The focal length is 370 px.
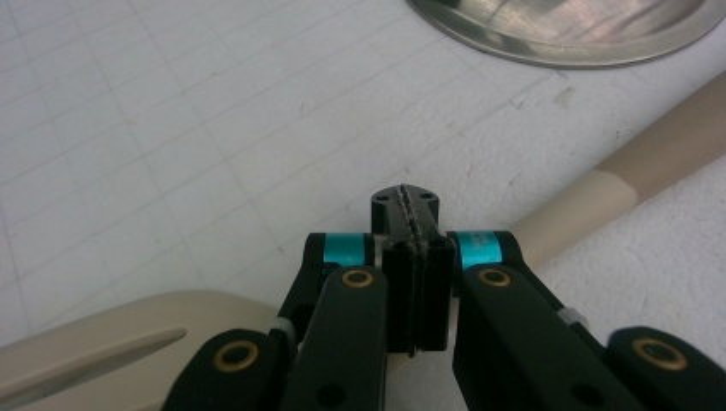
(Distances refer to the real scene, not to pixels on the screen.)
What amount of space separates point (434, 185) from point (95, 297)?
4.25 inches

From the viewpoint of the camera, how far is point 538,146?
12.3 centimetres

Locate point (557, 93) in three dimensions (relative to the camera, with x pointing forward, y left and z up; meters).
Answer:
(0.133, -0.070, 0.040)

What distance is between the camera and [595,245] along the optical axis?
107mm

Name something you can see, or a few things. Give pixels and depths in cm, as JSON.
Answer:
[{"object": "handle", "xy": [651, 146], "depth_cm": 11.2}, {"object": "blade", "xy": [103, 341], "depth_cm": 8.7}]

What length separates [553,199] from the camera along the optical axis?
0.112 meters

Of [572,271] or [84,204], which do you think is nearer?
[572,271]

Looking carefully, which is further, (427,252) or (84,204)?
(84,204)

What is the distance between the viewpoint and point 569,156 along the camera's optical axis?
0.397 feet

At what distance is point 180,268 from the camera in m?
0.112

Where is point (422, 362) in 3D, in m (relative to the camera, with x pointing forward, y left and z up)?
(0.095, -0.015, -0.040)

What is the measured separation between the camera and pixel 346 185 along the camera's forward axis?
12.0cm

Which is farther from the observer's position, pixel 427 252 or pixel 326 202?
pixel 326 202

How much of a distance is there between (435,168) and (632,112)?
0.239 feet

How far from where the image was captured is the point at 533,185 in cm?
11.7

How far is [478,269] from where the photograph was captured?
7.0 centimetres

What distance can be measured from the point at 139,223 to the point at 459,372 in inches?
4.17

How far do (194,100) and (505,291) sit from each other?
128mm
